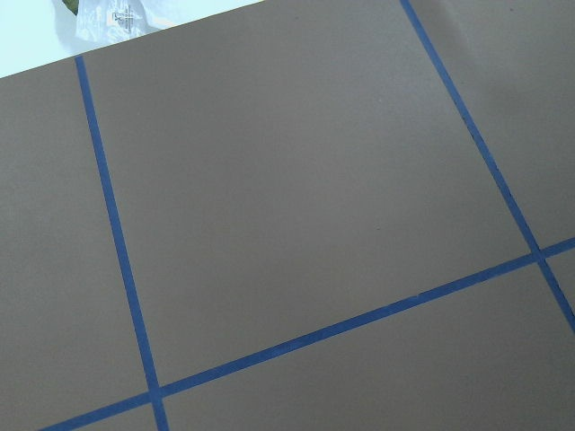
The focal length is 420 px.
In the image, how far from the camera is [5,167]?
0.462 meters

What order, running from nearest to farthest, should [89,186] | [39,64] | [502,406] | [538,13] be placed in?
[502,406], [89,186], [538,13], [39,64]

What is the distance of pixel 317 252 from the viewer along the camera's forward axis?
16.82 inches

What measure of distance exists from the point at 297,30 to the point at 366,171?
0.200 metres

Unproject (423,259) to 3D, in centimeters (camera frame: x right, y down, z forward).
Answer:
(13.7, 4.2, 42.3)

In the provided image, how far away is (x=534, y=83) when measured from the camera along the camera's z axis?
1.577 feet

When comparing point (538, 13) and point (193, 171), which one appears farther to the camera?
point (538, 13)

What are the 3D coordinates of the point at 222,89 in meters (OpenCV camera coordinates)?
(-0.076, -0.150, 0.485)

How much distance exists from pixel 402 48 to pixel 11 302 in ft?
1.674

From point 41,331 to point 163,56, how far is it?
1.090 feet

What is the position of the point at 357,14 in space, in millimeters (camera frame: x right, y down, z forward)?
(85, -250, 513)

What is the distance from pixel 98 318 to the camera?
412mm

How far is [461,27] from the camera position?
50.5 cm

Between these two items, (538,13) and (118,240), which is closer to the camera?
(118,240)

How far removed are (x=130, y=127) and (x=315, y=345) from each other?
31.2 cm

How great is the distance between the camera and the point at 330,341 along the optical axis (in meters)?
0.401

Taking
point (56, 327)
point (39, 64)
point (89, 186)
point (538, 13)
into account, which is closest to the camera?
point (56, 327)

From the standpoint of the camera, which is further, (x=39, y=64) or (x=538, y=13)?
(x=39, y=64)

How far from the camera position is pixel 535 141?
459 mm

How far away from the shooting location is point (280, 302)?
41.3cm

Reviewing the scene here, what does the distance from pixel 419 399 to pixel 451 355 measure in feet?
0.169

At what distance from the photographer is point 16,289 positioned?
1.385 feet

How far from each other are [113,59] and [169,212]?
0.687 ft
